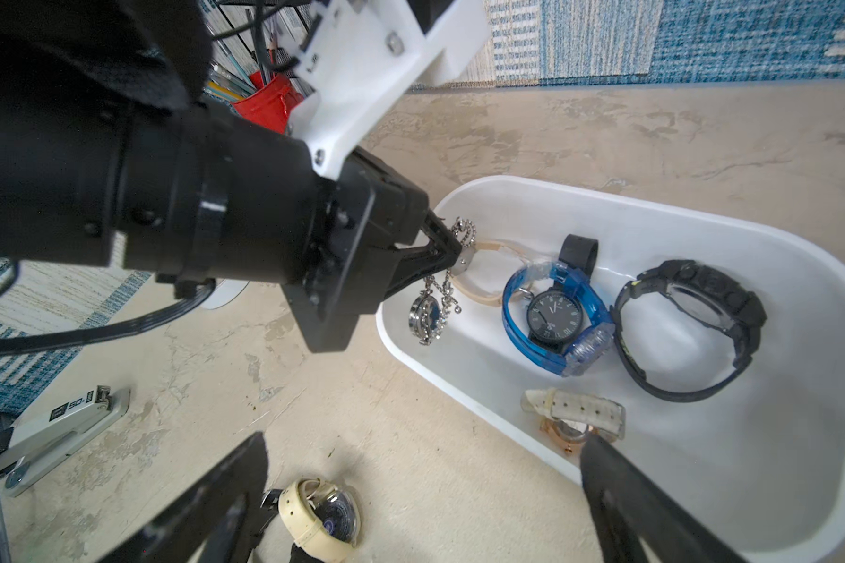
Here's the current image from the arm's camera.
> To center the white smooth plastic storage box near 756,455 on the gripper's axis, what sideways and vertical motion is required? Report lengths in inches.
It's 7.3 inches to the right and 3.0 inches down.
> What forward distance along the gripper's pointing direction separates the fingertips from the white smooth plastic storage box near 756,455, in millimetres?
About 57 millimetres.
